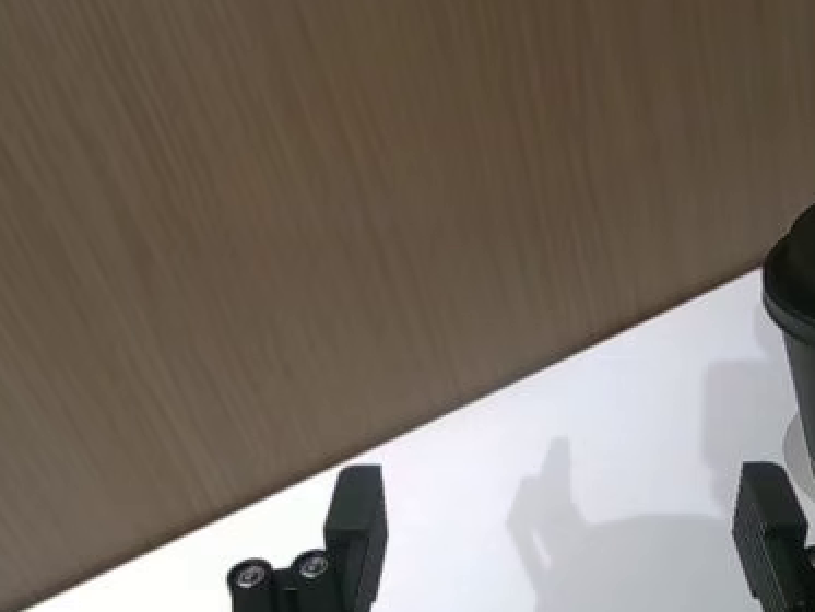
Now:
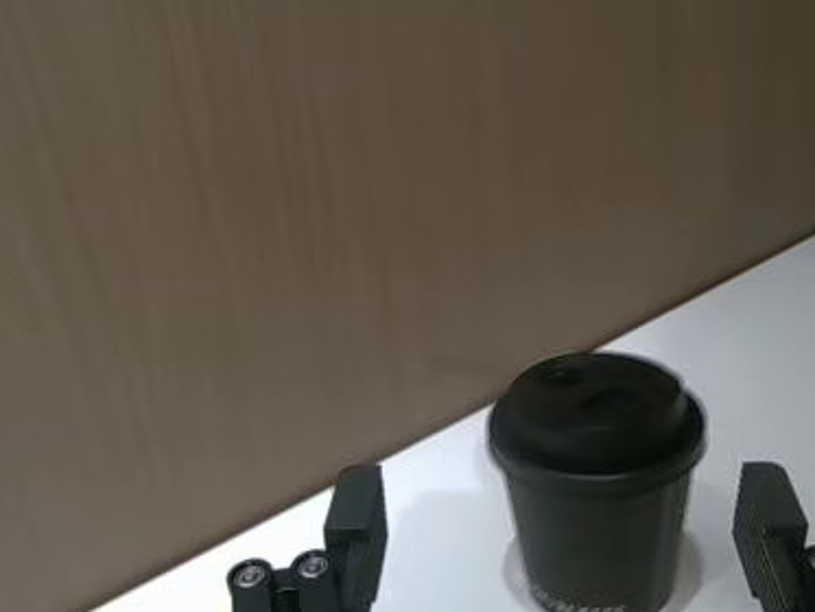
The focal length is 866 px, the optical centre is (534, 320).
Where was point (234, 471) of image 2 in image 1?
[494, 324]
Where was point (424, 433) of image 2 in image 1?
[701, 289]
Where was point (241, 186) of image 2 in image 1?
[483, 6]
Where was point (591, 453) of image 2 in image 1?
out of view
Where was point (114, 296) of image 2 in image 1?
[357, 135]
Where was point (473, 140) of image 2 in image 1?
out of view
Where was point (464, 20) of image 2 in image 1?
out of view
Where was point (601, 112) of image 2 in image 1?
out of view
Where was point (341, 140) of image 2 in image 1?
out of view
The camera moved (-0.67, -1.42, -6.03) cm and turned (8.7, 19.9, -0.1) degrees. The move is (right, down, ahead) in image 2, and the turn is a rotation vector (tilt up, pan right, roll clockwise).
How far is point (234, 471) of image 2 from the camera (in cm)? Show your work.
In image 1: (494, 324)
Lens distortion: small
With the camera's turn undone = (494, 324) rotated by (-8.7, -19.9, 0.1) degrees = (171, 463)
Parallax in x = 171 − 234 = -63 px
Pixels from centre = 171 − 534 = -363 px
Depth = (focal length × move right − pixels from centre × move ahead) / parallax = (866 × (-0.67) − (-363) × (-6.03)) / (-63) = (-580.22 − 2188.89) / (-63) = -2769.11 / (-63) = 44.0 cm
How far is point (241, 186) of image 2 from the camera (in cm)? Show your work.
In image 1: (483, 6)
Lens distortion: small
With the camera's turn undone = (483, 6) rotated by (-8.7, -19.9, 0.1) degrees = (171, 129)
Parallax in x = 171 − 241 = -70 px
Pixels from centre = 171 − 534 = -363 px
Depth = (focal length × move right − pixels from centre × move ahead) / parallax = (866 × (-0.67) − (-363) × (-6.03)) / (-70) = (-580.22 − 2188.89) / (-70) = -2769.11 / (-70) = 39.6 cm
